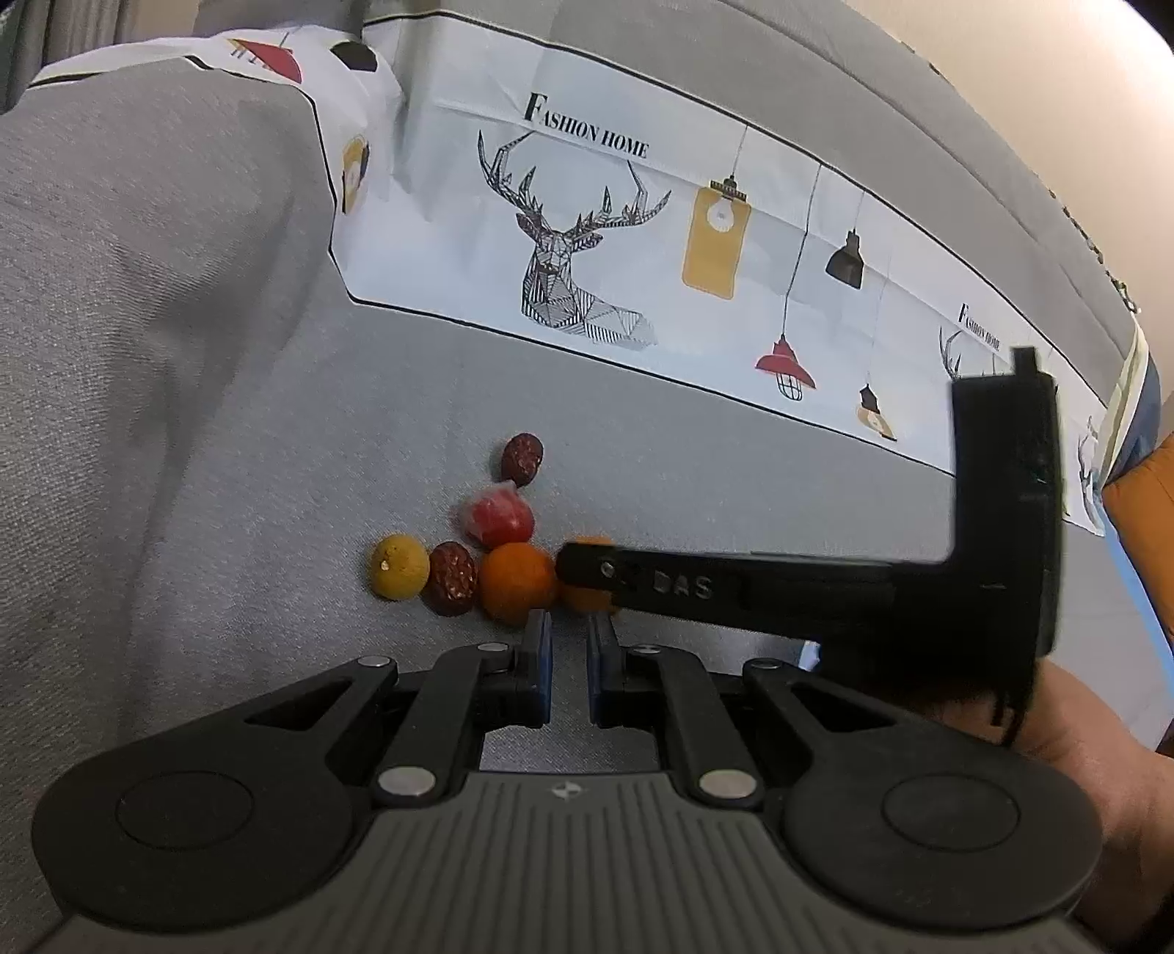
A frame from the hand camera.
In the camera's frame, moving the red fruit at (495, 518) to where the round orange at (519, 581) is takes 0.013 metres right, 0.026 metres down and 0.021 metres back.
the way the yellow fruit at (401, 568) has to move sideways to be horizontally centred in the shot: right.
